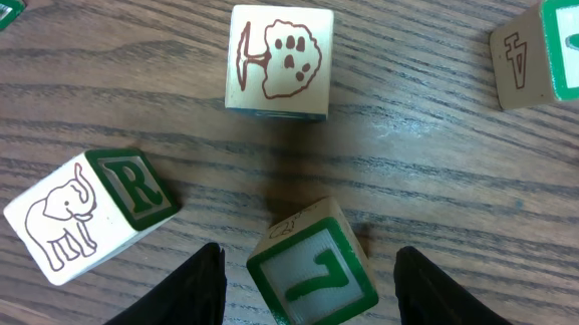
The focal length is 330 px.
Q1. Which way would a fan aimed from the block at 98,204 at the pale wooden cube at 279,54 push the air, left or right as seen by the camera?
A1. Right.

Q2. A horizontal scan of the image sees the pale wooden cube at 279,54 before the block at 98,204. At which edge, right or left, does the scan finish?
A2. Left.

